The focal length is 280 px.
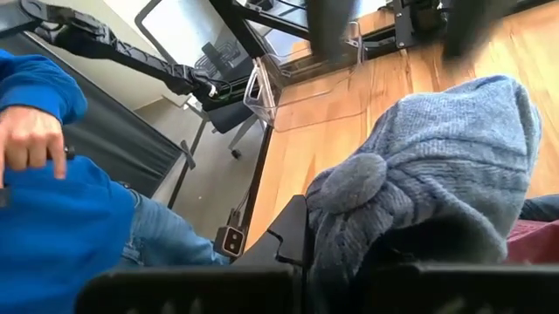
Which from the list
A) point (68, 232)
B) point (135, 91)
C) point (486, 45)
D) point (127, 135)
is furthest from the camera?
point (135, 91)

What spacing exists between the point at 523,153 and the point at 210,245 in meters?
1.083

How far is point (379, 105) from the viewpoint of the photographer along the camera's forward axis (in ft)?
1.821

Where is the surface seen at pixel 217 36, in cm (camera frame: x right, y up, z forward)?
(-45.9, 83.9, 195.6)

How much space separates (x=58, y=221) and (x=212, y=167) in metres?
1.636

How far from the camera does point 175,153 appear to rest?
2430 millimetres

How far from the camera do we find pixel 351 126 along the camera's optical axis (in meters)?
0.561

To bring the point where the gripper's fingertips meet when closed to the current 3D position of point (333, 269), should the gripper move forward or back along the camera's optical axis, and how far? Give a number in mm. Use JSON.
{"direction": "back", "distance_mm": 39}

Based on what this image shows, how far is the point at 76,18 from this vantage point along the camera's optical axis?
0.583m

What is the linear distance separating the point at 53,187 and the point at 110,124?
162.3 centimetres

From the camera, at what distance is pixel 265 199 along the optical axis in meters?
0.570

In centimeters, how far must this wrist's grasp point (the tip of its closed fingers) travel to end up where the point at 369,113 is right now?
48.5

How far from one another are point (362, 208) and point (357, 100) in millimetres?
549

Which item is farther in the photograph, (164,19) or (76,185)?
(164,19)

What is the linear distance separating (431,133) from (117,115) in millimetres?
2323

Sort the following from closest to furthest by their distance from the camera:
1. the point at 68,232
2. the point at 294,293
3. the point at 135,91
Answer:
1. the point at 294,293
2. the point at 68,232
3. the point at 135,91

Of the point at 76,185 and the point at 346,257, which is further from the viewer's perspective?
the point at 76,185

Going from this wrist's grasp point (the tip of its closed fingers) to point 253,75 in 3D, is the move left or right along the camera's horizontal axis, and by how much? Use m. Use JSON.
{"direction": "left", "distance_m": 0.082}

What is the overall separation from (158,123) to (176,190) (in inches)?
49.58

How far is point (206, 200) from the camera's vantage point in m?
2.036

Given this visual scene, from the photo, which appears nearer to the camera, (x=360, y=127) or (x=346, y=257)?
(x=346, y=257)

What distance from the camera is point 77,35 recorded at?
0.590m

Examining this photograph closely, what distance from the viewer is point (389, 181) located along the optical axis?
77 mm

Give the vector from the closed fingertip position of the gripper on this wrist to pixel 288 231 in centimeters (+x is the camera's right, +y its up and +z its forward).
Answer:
(-0.9, -0.1, -3.6)

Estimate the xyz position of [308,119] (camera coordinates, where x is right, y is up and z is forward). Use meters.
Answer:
(0.056, 0.083, 0.638)

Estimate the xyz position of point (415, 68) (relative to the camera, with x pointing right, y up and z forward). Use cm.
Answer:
(26.2, 17.6, 56.0)

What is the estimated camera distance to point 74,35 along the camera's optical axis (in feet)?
1.929
